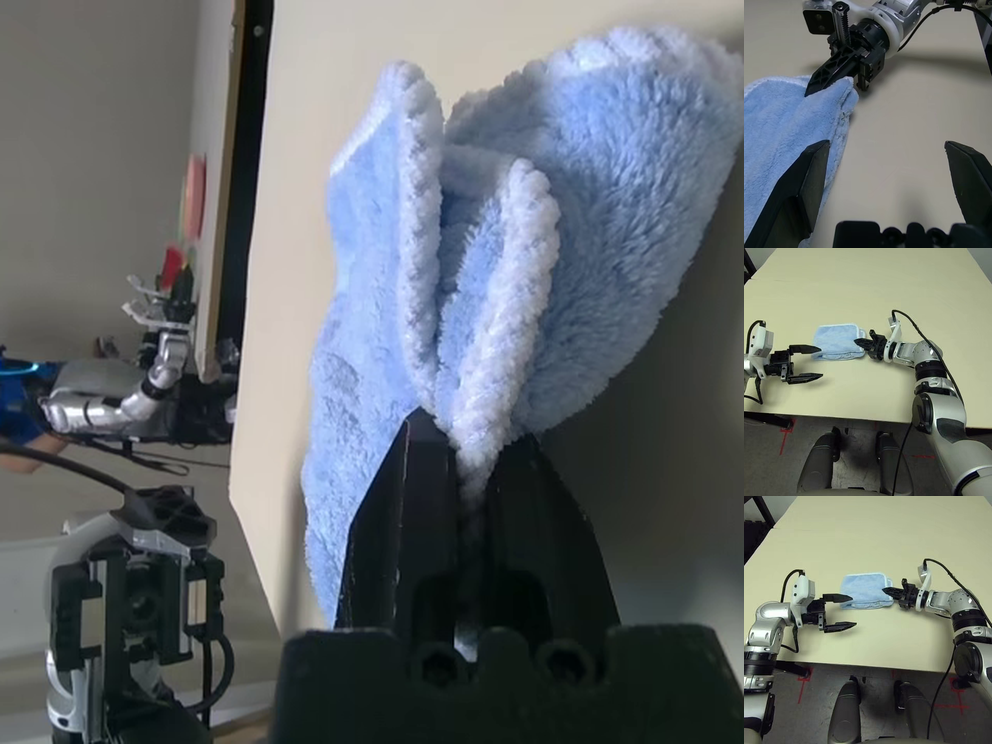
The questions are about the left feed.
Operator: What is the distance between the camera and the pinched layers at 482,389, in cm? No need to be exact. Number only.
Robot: 10
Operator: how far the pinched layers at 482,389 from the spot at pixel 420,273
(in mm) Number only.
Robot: 30
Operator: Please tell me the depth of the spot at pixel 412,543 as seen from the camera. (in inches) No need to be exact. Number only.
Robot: 3
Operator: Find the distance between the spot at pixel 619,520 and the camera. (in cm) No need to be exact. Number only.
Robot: 14
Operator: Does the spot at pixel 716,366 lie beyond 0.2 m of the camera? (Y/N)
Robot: N
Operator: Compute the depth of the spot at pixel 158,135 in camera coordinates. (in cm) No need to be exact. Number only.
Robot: 189
